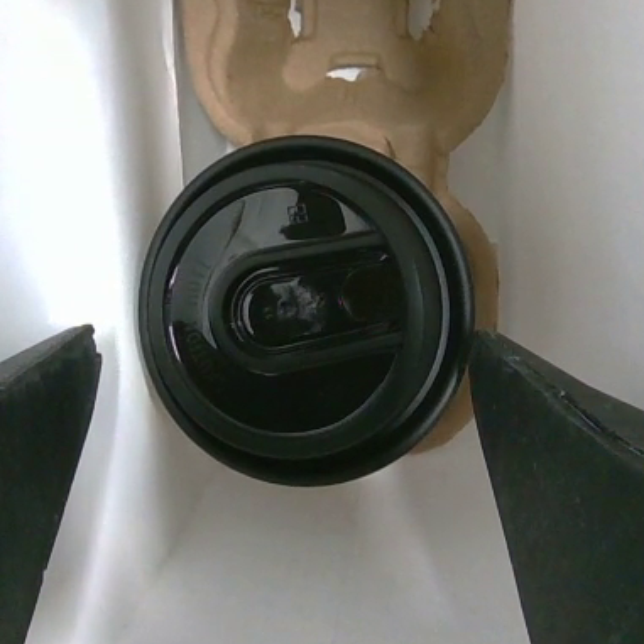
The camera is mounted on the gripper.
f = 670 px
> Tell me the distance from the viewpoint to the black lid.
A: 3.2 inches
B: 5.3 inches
B
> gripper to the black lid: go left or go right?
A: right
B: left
A
